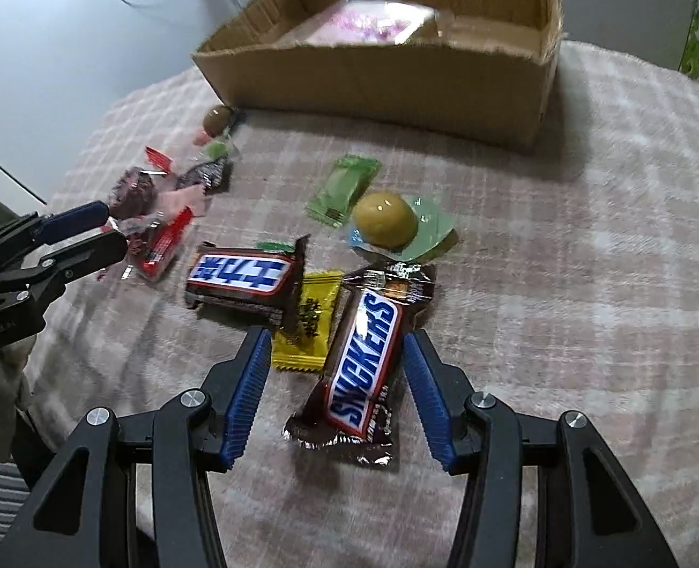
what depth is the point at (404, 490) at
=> Approx. 4.5 inches.
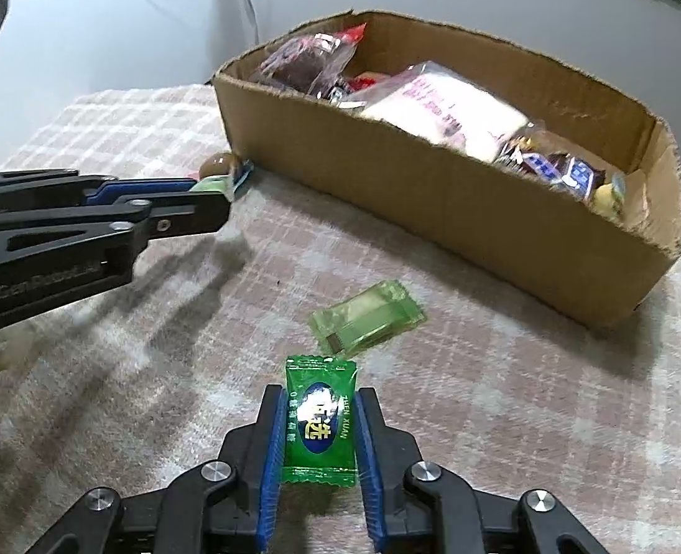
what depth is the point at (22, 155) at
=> Approx. 11.7 inches.
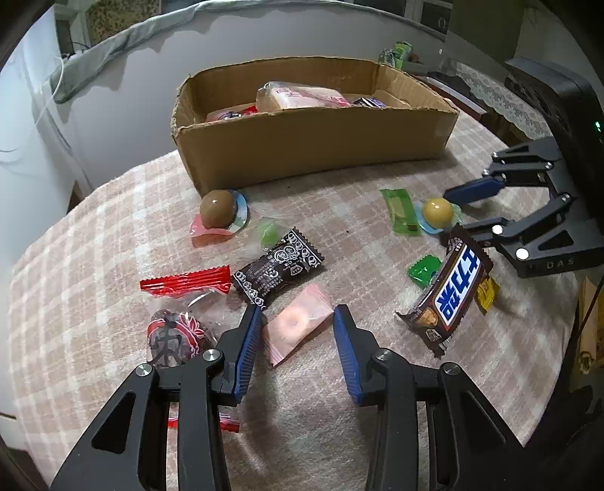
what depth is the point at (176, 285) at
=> Approx. 4.5 inches.
